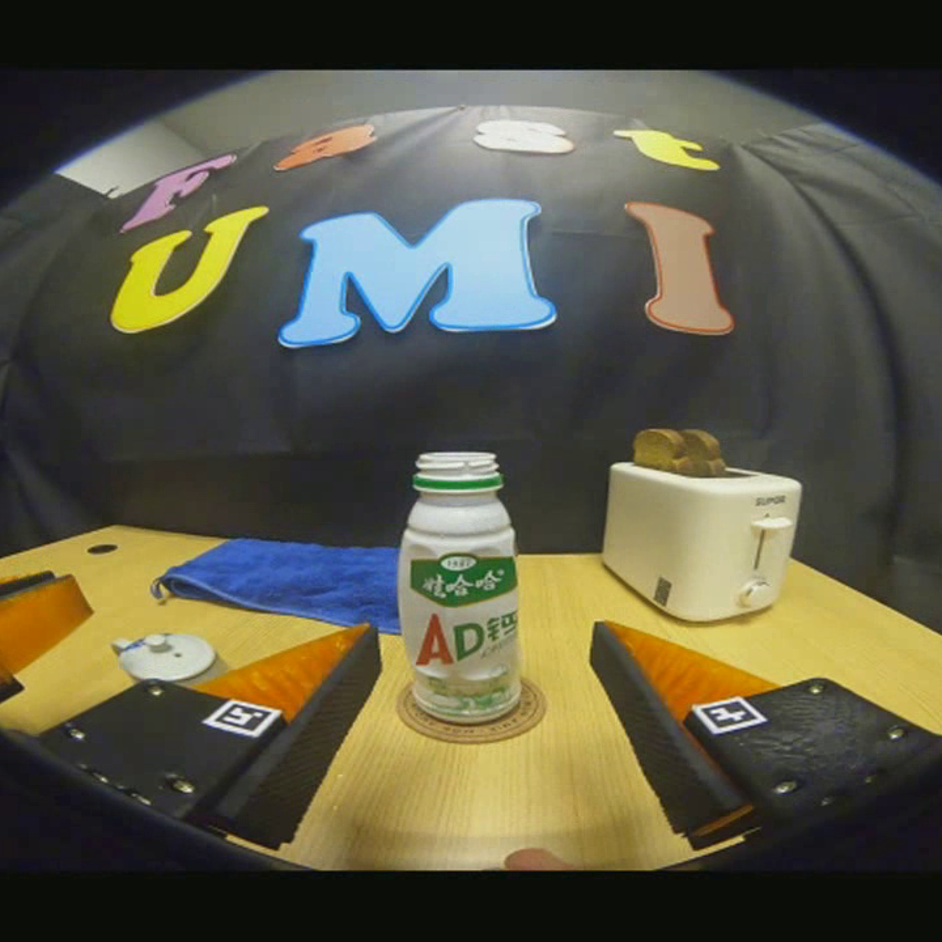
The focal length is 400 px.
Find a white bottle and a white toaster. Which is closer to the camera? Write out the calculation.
White bottle: at (458, 602), depth ≈ 17.6 cm
White toaster: at (700, 537), depth ≈ 27.8 cm
Depths: 17.6 < 27.8
Closer: white bottle
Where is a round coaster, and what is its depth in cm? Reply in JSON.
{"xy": [472, 730], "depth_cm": 19.5}
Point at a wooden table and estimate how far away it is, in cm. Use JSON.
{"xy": [537, 785], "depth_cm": 14.6}
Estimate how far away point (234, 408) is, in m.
0.513
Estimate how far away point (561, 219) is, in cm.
37.2
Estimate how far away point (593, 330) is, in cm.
42.9
